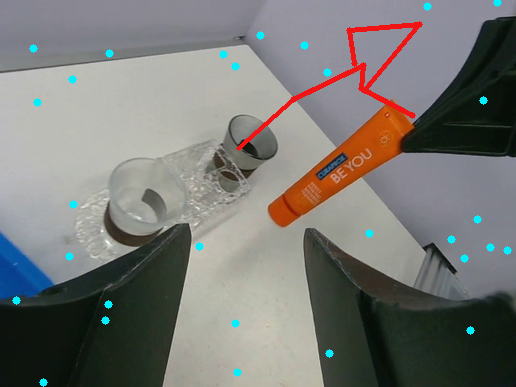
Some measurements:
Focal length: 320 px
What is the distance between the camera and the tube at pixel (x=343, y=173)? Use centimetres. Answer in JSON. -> {"estimate_cm": 29.2}
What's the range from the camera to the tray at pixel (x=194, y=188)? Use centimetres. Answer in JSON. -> {"estimate_cm": 50.4}
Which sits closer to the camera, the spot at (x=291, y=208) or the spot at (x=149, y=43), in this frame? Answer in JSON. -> {"estimate": "spot at (x=291, y=208)"}
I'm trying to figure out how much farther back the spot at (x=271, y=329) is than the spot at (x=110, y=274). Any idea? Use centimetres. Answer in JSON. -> {"estimate_cm": 36.6}
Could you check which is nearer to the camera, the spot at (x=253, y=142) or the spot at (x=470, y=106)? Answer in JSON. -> {"estimate": "spot at (x=470, y=106)"}
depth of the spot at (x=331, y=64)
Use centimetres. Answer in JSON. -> {"estimate_cm": 76.1}
